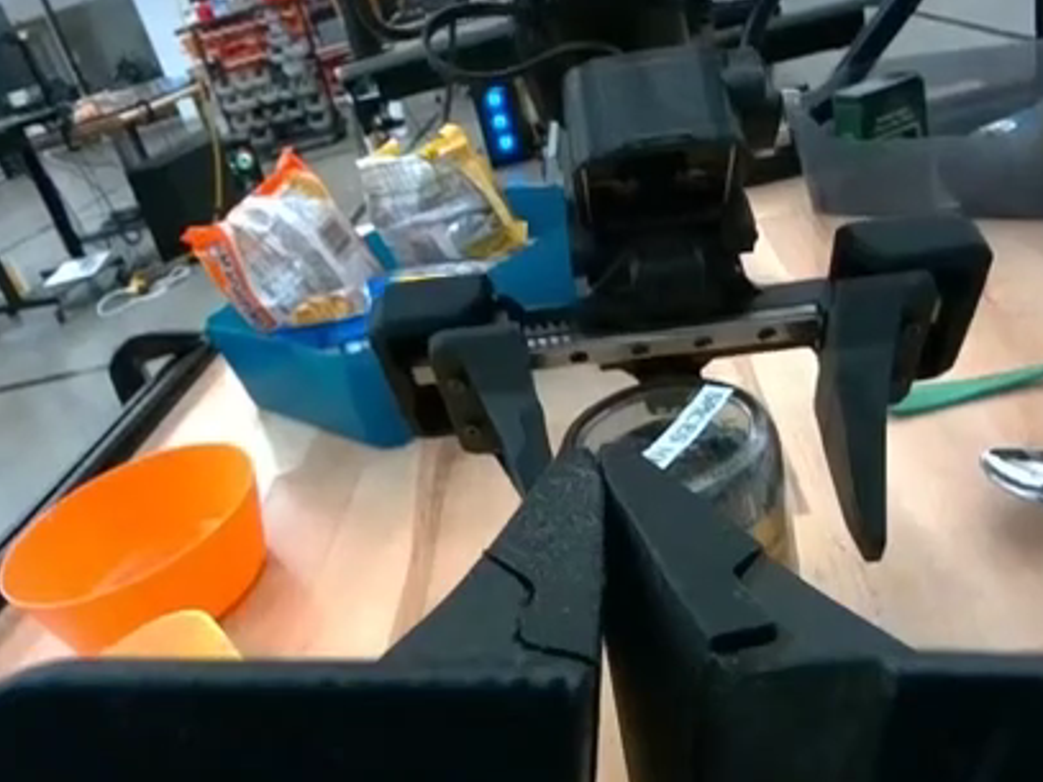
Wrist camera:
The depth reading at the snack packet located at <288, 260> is 55.2 centimeters.
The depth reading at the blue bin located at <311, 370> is 47.8 centimeters.
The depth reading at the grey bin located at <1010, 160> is 51.0 centimeters.
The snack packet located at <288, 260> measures 9.7 centimeters across.
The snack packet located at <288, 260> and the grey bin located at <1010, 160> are 46.3 centimeters apart.
